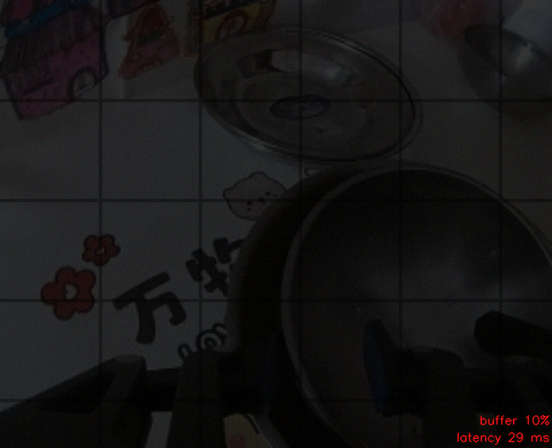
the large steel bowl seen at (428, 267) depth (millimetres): 174
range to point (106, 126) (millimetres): 298
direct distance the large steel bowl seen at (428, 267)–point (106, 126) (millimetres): 239
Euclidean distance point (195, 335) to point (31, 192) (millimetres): 143
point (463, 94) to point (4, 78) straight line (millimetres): 395
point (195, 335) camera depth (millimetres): 220
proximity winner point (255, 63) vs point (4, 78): point (4, 78)
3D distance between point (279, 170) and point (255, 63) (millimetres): 99
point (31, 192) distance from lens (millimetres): 255
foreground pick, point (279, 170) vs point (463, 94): point (279, 170)
